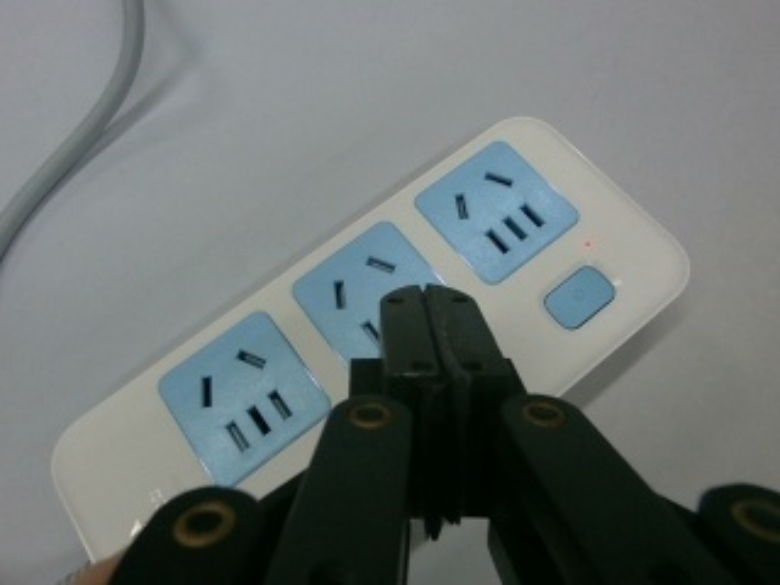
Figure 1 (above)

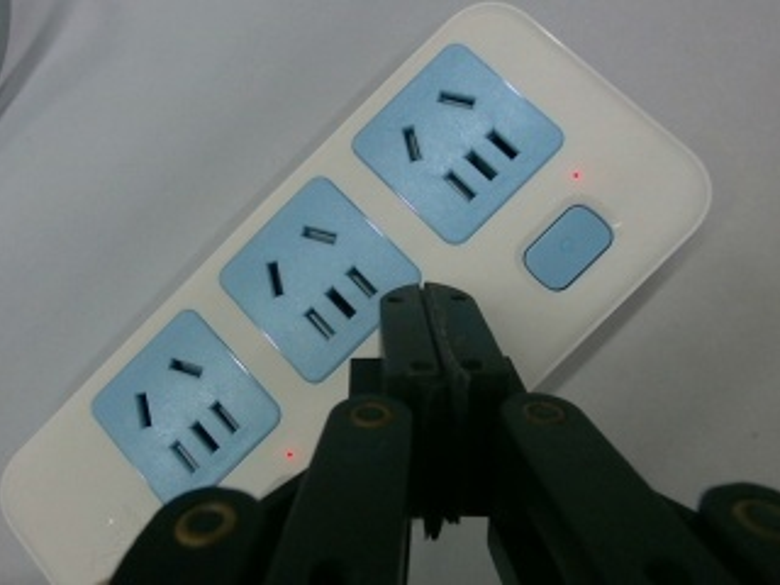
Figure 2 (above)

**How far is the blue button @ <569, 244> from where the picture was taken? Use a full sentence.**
The camera is separated from the blue button @ <569, 244> by 11.0 centimetres.

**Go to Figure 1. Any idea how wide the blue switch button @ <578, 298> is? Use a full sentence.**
The estimated width of the blue switch button @ <578, 298> is 1.1 centimetres.

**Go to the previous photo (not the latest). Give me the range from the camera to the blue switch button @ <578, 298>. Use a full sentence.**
The depth of the blue switch button @ <578, 298> is 13.8 centimetres.

